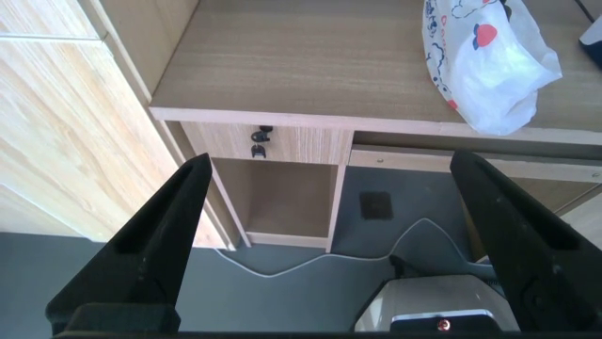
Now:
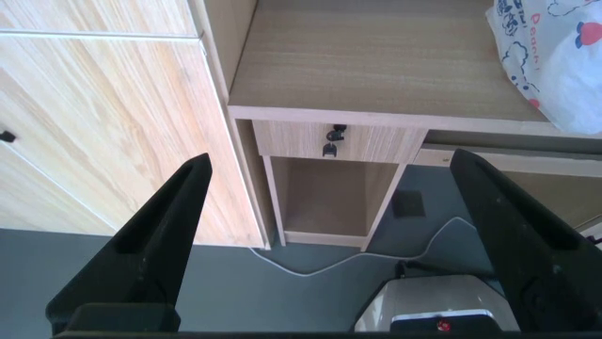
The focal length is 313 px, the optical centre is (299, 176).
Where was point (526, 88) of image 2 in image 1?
[445, 89]
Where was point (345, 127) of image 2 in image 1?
[271, 128]
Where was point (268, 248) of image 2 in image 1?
[233, 248]
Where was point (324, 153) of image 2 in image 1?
[254, 155]
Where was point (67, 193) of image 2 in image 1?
[18, 194]
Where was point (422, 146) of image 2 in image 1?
[353, 147]
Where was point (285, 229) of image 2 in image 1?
[247, 230]
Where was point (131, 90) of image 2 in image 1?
[50, 92]
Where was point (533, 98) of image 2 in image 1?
[451, 99]
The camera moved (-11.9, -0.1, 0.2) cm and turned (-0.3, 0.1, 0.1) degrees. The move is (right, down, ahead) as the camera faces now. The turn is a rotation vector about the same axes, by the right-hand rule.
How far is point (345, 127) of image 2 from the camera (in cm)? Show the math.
Match in image 1: (271, 128)
Lens distortion: small
Without the rotation = (271, 128) rotated by (0.3, -0.1, -0.1) degrees = (270, 126)
Shift in x = 270 - 345 = -75 px
Pixels from centre = 270 - 299 = -29 px
Depth = (focal length × move right - pixels from centre × move ahead) / shift = (313 × (-11.9) - (-29) × 0.2) / (-75) = (-3724.7 - (-5.8)) / (-75) = -3718.9 / (-75) = 49.6 cm
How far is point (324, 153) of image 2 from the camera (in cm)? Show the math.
Match in image 1: (254, 155)
Lens distortion: small
Without the rotation = (254, 155) rotated by (0.3, -0.1, -0.1) degrees = (253, 153)
Shift in x = 253 - 324 = -71 px
Pixels from centre = 253 - 299 = -46 px
Depth = (focal length × move right - pixels from centre × move ahead) / shift = (313 × (-11.9) - (-46) × 0.2) / (-71) = (-3724.7 - (-9.2)) / (-71) = -3715.5 / (-71) = 52.3 cm
